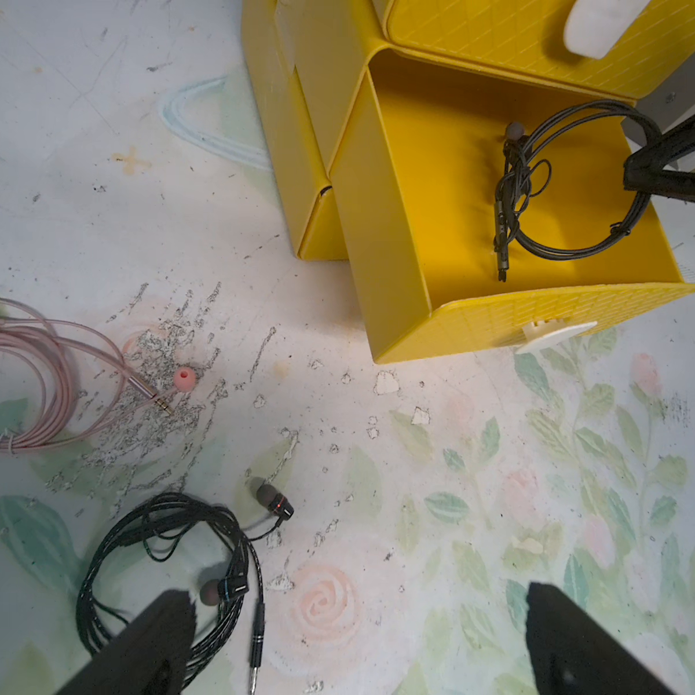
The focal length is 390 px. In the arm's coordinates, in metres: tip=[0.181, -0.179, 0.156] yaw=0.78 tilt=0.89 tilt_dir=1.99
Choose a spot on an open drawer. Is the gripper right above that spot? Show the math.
Open drawer: at (416, 252)
Spot straight below the gripper: (256, 552)
Offset right in the picture ≈ 0.031 m
Offset up in the picture ≈ 0.109 m
Picture right, in the arm's axes = (cos(yaw), sin(yaw)) = (cos(0.78), sin(0.78)) = (0.711, 0.703)
Picture up, in the arm's axes = (-sin(yaw), cos(yaw)) = (-0.703, 0.711)
Move = offset right × picture right + offset up × picture up = 0.031 × (0.711, 0.703) + 0.109 × (-0.703, 0.711) = (-0.055, 0.099) m
Goal = tip + move = (0.181, -0.179) + (-0.055, 0.099) = (0.126, -0.080) m
Distance to move = √((-0.055)² + 0.099²) = 0.113 m
Lined up (within 0.02 m)? 0.113 ≥ 0.02, so no
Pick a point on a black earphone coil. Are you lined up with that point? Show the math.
Black earphone coil: at (502, 222)
Spot straight below the gripper: (256, 552)
Offset right in the picture ≈ 0.111 m
Offset up in the picture ≈ 0.170 m
Picture right, in the arm's axes = (cos(yaw), sin(yaw)) = (cos(0.78), sin(0.78)) = (0.711, 0.703)
Picture up, in the arm's axes = (-sin(yaw), cos(yaw)) = (-0.703, 0.711)
Move = offset right × picture right + offset up × picture up = 0.111 × (0.711, 0.703) + 0.170 × (-0.703, 0.711) = (-0.041, 0.199) m
Goal = tip + move = (0.181, -0.179) + (-0.041, 0.199) = (0.140, 0.020) m
Distance to move = √((-0.041)² + 0.199²) = 0.203 m
Lined up (within 0.02 m)? 0.203 ≥ 0.02, so no
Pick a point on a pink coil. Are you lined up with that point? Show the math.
Pink coil: at (6, 442)
Spot straight below the gripper: (256, 552)
Offset right in the picture ≈ -0.128 m
Offset up in the picture ≈ 0.052 m
Picture right, in the arm's axes = (cos(yaw), sin(yaw)) = (cos(0.78), sin(0.78)) = (0.711, 0.703)
Picture up, in the arm's axes = (-sin(yaw), cos(yaw)) = (-0.703, 0.711)
Move = offset right × picture right + offset up × picture up = -0.128 × (0.711, 0.703) + 0.052 × (-0.703, 0.711) = (-0.128, -0.053) m
Goal = tip + move = (0.181, -0.179) + (-0.128, -0.053) = (0.053, -0.232) m
Distance to move = √((-0.128)² + (-0.053)²) = 0.139 m
Lined up (within 0.02 m)? 0.139 ≥ 0.02, so no
